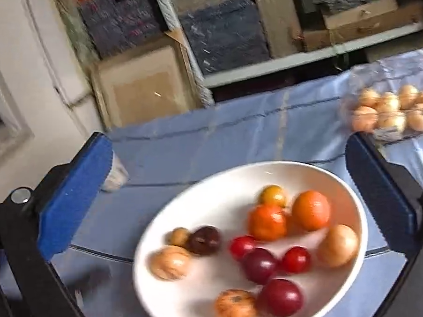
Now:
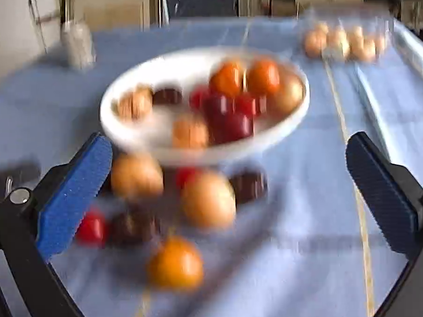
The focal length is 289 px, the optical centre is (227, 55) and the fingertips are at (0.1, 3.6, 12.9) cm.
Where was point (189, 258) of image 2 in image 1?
out of view
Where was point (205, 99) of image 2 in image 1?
[247, 252]
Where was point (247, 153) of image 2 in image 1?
out of view
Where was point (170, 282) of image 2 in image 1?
out of view
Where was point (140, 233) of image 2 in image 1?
out of view
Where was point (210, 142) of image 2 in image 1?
out of view
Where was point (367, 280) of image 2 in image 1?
out of view
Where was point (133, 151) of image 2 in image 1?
out of view
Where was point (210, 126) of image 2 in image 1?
[254, 298]
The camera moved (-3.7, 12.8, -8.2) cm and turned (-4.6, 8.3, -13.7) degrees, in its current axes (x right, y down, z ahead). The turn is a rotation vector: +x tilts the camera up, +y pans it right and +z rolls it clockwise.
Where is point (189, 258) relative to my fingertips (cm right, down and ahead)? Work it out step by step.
Match in image 1: out of view, so can't triangulate
Depth by eye ≈ 15.3 cm
Right of the camera ≈ -2.5 cm
Down from the camera ≈ 13.2 cm
Offset = (right, down, depth) − fingertips = (-2.5, 13.2, 15.3) − (0.1, 3.6, 12.9) = (-2.6, 9.6, 2.4) cm
If I closed now, would that point be between the fingertips? no
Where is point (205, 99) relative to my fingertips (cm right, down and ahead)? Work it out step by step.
Match in image 1: (247, 252)
Lens distortion: too large to triangulate
Depth by eye ≈ 32.4 cm
Right of the camera = (x − centre x) × depth / focal length = (205 − 227) × 32.4 / 289 = -2.5 cm
Down from the camera = (y − centre y) × depth / focal length = (99 − 55) × 32.4 / 289 = 4.9 cm
Offset = (right, down, depth) − fingertips = (-2.5, 4.9, 32.4) − (0.1, 3.6, 12.9) = (-2.6, 1.3, 19.5) cm
If I closed now, would that point be between the fingertips? no
